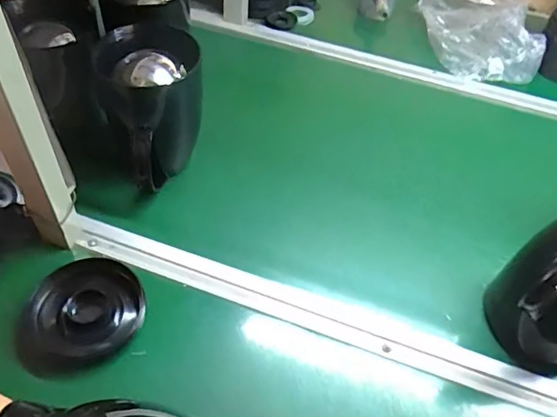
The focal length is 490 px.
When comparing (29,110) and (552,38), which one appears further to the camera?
(552,38)

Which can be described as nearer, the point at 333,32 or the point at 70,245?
the point at 70,245

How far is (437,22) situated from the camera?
3.366ft

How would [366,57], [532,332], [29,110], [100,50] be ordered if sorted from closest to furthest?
[29,110], [532,332], [100,50], [366,57]

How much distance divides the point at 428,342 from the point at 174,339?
11.50 inches

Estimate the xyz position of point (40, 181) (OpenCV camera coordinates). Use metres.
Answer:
(-0.262, -0.030, 0.540)

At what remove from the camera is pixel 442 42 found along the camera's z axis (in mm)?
956

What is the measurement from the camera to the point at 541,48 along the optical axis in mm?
891

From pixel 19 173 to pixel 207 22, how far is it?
564 millimetres

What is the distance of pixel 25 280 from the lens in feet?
1.955

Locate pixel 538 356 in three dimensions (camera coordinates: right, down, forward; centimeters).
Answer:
(29.4, 16.7, 56.9)

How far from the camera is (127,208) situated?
0.673 meters

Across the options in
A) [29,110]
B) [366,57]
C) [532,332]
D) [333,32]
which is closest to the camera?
[29,110]

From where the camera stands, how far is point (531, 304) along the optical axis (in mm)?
478

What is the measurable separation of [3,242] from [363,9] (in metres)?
0.829

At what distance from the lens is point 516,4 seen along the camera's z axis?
1.012 metres

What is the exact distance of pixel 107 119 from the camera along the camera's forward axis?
672 mm

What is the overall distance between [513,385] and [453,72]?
595 millimetres

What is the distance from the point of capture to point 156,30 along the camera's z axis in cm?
62.8

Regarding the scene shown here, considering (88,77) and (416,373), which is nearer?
(416,373)

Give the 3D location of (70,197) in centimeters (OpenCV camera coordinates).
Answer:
(-24.8, -1.4, 58.4)

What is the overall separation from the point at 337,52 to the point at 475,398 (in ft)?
2.140

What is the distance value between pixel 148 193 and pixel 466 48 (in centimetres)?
69.6
